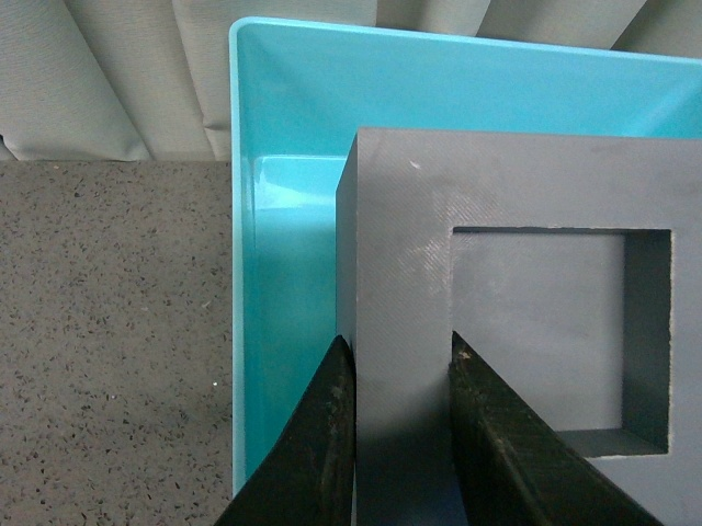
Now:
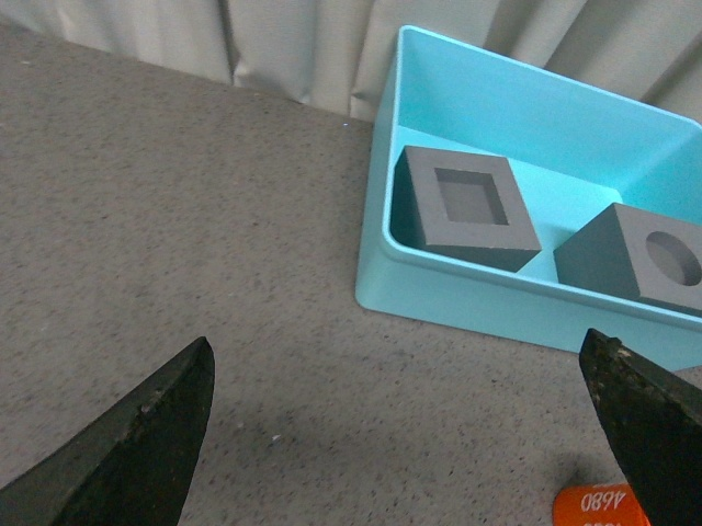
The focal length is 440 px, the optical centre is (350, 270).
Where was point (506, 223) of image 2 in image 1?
hidden
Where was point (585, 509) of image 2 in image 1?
out of view
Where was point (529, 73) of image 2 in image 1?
[454, 48]
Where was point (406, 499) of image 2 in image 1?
out of view
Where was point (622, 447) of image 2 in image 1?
on the gripper
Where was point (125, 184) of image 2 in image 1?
out of view
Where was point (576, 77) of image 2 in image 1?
[523, 30]
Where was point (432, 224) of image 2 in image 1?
hidden
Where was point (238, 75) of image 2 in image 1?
[13, 149]
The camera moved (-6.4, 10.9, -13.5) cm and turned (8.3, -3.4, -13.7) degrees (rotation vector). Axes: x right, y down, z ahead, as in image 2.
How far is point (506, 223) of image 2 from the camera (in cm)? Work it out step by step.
Same point in image 1: hidden, so can't triangulate
Estimated depth ≈ 31.6 cm
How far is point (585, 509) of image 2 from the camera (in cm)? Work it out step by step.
Same point in image 1: out of view, so can't triangulate
Estimated depth ≈ 27.7 cm
